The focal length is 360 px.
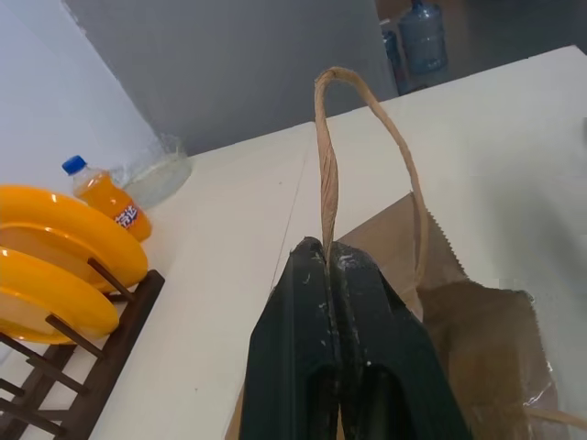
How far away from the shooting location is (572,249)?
28.1 centimetres

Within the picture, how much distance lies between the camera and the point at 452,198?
368 millimetres

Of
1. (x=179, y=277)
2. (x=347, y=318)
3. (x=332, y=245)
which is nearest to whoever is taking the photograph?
(x=347, y=318)

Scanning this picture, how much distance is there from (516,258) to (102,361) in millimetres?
406

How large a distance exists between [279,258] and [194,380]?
152mm

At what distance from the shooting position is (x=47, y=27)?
61.9cm

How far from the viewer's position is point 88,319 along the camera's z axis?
34.6 centimetres

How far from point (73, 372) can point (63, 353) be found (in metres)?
0.03

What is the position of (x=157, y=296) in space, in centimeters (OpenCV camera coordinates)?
(-16.9, 8.9, 44.6)

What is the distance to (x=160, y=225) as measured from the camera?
0.58m

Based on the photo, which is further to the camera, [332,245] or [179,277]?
[179,277]

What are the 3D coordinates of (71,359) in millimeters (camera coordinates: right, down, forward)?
(-261, 159, 421)

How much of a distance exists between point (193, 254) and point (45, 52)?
0.46m

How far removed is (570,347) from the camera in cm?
23.3

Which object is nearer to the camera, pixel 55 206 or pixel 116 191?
pixel 55 206

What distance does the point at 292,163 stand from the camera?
0.56m

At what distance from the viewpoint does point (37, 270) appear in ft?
0.97

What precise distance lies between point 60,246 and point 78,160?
170 mm

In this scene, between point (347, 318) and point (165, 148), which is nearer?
point (347, 318)

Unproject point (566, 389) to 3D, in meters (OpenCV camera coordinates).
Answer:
(0.164, 0.100, 0.218)

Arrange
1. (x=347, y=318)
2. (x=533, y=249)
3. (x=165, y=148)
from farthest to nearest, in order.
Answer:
(x=165, y=148), (x=533, y=249), (x=347, y=318)

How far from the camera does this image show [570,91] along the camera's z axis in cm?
42.3

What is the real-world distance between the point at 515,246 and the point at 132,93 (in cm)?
75.5
